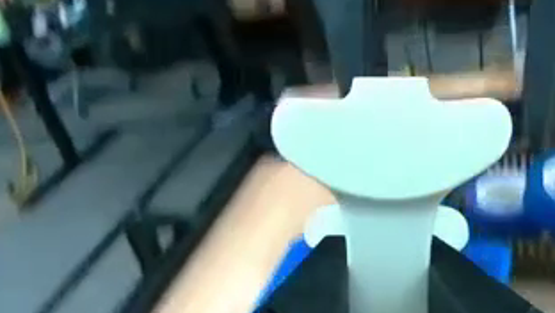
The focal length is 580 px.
Prompt: need distance the spot at (237, 168) to the stapler remover @ (392, 219)
(Unit: mm) Just the number.
Response: 555

Prompt: How much is the distance from the spot at (164, 235) to the spot at (265, 120)? (Unit: mm) Just the number.
Response: 216

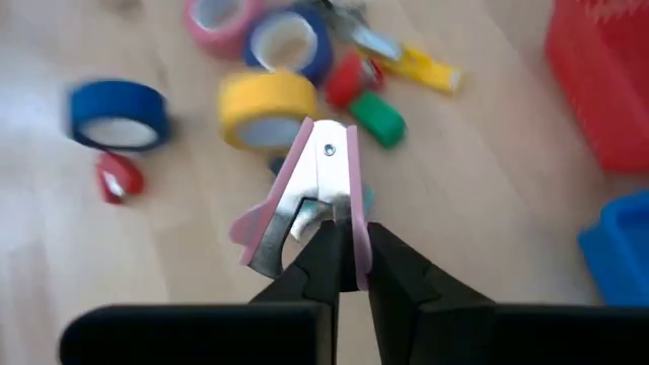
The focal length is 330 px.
Prompt: need distance the pink staple remover @ (303, 193) to the spot at (401, 268)
(Unit: mm) Just the number.
Response: 47

Prompt: How much is the distance from the spot at (367, 55) to the spot at (66, 77)? (Unit: mm) Just the number.
Response: 271

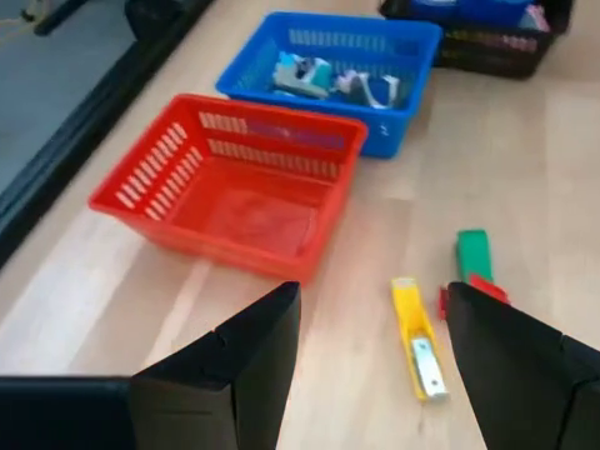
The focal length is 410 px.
Prompt: need distance the spot at (326, 375) to the spot at (8, 333)
(Unit: mm) Just the number.
Response: 217

Prompt: How much is the distance from the yellow stapler @ (415, 339) to the spot at (108, 360)? (Unit: mm) Just the number.
Response: 190

